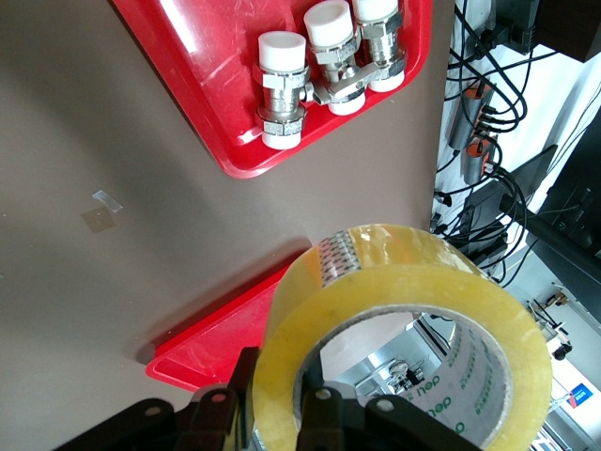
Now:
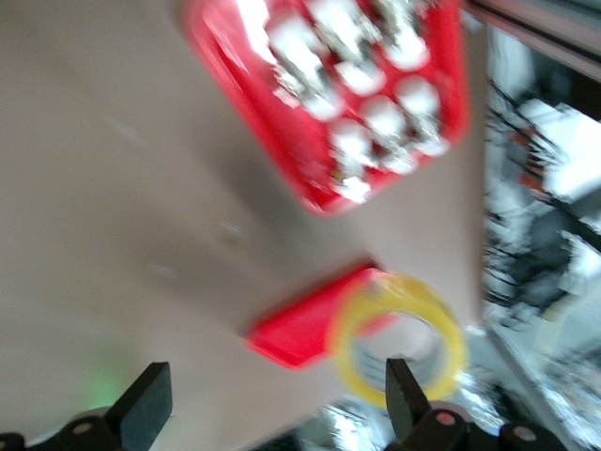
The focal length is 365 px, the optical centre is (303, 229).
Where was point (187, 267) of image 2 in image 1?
[24, 261]
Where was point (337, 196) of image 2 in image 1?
[260, 150]
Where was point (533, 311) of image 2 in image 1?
hidden
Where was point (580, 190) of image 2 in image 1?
[516, 163]
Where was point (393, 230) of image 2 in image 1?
[330, 206]
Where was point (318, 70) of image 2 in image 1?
out of view
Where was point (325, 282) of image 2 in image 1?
[245, 277]
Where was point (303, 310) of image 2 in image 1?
[218, 316]
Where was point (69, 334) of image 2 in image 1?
out of view
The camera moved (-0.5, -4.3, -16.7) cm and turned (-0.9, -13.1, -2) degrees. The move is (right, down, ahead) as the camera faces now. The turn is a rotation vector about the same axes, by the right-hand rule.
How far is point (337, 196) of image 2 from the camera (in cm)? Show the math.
Same point in image 1: (260, 150)
Lens distortion: small
With the camera's turn undone = (260, 150) rotated by (0.9, 13.1, 2) degrees = (347, 144)
Disparity in y = 144 − 196 = -52 px
Pixels from centre = 144 − 229 = -85 px
Depth = (focal length × move down − pixels from centre × move ahead) ÷ disparity = (365 × (-4.3) − (-85) × (-16.7)) ÷ (-52) = (-1569.5 − 1419.5) ÷ (-52) = -2989 ÷ (-52) = 57.5 cm
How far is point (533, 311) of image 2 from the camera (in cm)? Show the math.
Same point in image 1: hidden, so can't triangulate
Estimated depth ≈ 118.3 cm
